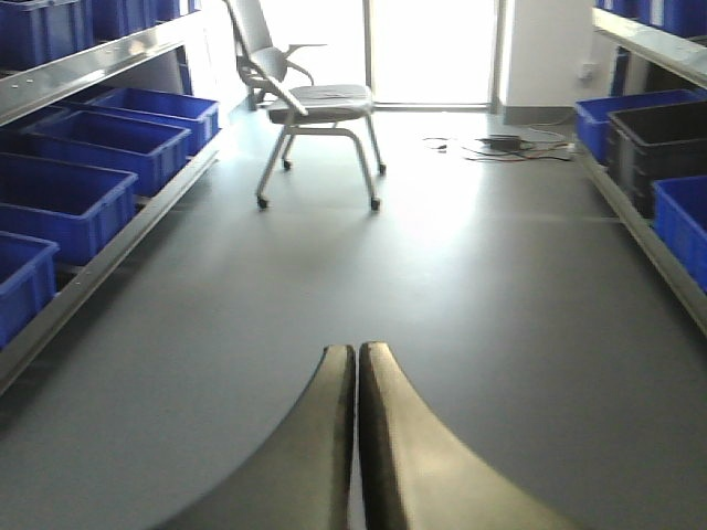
Input: Between point (x=227, y=225) and point (x=365, y=417), how far is it, in m? Roughly is fine. Answer in a sentence.
Output: It comes to 2.3 m.
Input: camera distance: point (x=567, y=93) less than point (x=664, y=151)?
Output: No
Input: I need to know: is point (x=365, y=417) over 0.2 m from the camera?
Output: No
Input: As seen in the photo, which lies farther from the camera: point (x=227, y=225) or point (x=218, y=329)? Answer in a sentence.
Output: It's point (x=227, y=225).
Input: So how far away from us is point (x=78, y=273) in this picture, in m? Roughly is fine. Tell me briefly.
Output: Looks like 1.6 m.
Input: Give me the range from the camera to point (x=400, y=343). [m] Roughly is fine. Tell me briefly.
Output: Somewhere near 1.6 m.
Input: Estimate, in the real 3D scene, the distance from point (x=78, y=273) to point (x=567, y=93). [m] Roughly is fine. Tell me briefly.
Output: Around 3.0 m.
